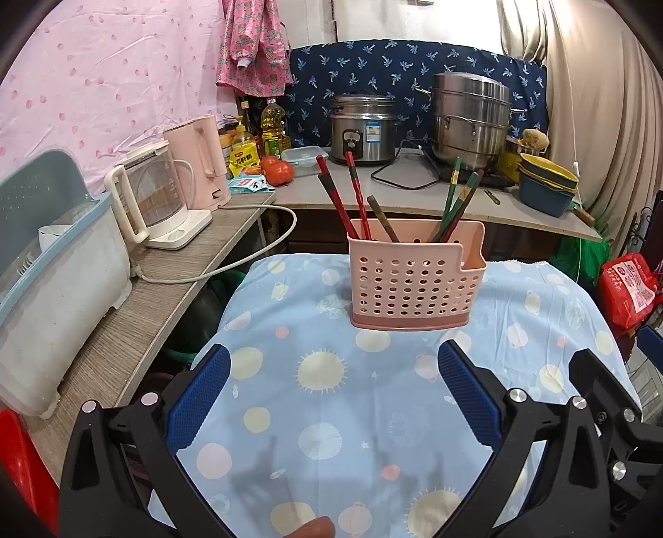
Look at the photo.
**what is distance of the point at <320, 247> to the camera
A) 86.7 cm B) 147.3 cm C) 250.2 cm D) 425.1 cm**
A

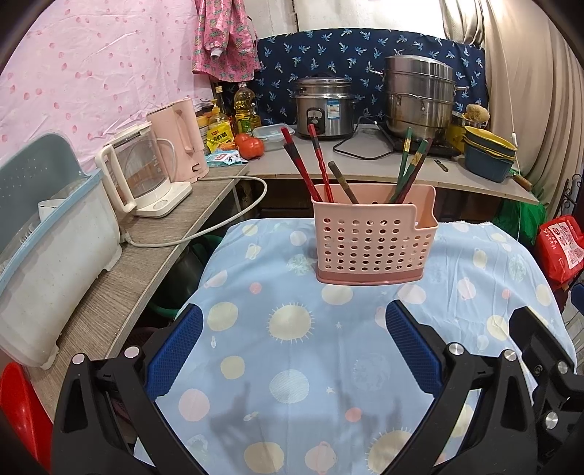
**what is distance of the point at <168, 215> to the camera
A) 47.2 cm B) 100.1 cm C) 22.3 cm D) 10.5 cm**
A

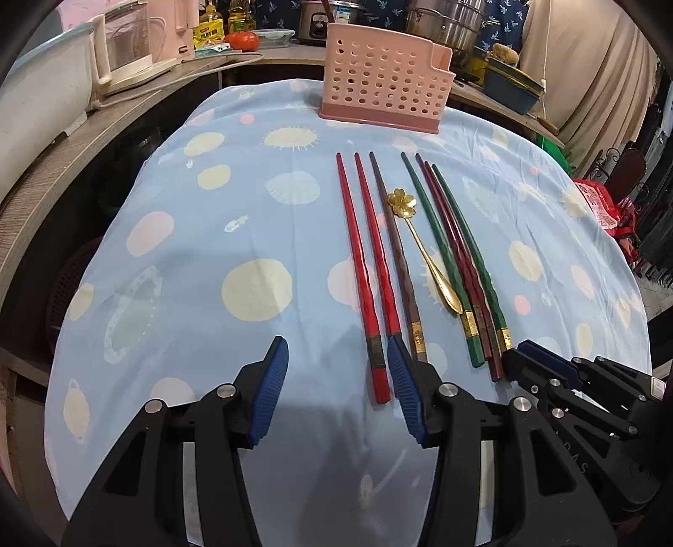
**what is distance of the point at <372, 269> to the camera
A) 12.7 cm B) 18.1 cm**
B

